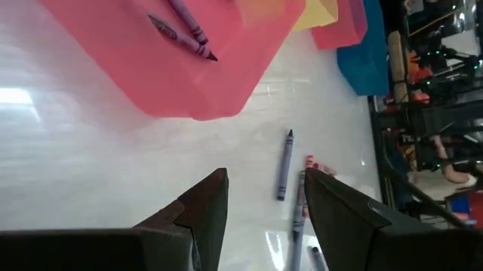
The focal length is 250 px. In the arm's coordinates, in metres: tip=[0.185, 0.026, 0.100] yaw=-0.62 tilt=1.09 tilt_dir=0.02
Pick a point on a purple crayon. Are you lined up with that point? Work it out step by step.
Purple crayon: at (175, 35)
Going straight down, the gripper lands at: (137, 182)
Offset right in the picture ≈ 0.024 m
Offset up in the picture ≈ 0.125 m
Picture right, in the arm's axes = (cos(yaw), sin(yaw)) = (cos(-0.62), sin(-0.62)) = (0.814, -0.581)
Picture up, in the arm's axes = (-sin(yaw), cos(yaw)) = (0.581, 0.814)
Move = offset right · picture right + offset up · picture up = 0.024 · (0.814, -0.581) + 0.125 · (0.581, 0.814) = (0.092, 0.088) m
Target = tip + move = (0.185, 0.026) + (0.092, 0.088) = (0.277, 0.114) m
Length of the move = √(0.092² + 0.088²) = 0.127 m
Lined up (within 0.02 m)? 0.127 ≥ 0.02, so no
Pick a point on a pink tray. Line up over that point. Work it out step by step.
Pink tray: at (341, 34)
Going straight down, the gripper lands at: (137, 182)
Offset right in the picture ≈ 0.314 m
Offset up in the picture ≈ 0.264 m
Picture right, in the arm's axes = (cos(yaw), sin(yaw)) = (cos(-0.62), sin(-0.62)) = (0.814, -0.581)
Picture up, in the arm's axes = (-sin(yaw), cos(yaw)) = (0.581, 0.814)
Move = offset right · picture right + offset up · picture up = 0.314 · (0.814, -0.581) + 0.264 · (0.581, 0.814) = (0.409, 0.032) m
Target = tip + move = (0.185, 0.026) + (0.409, 0.032) = (0.594, 0.058) m
Length of the move = √(0.409² + 0.032²) = 0.410 m
Lined up already (within 0.02 m)? 0.410 ≥ 0.02, so no
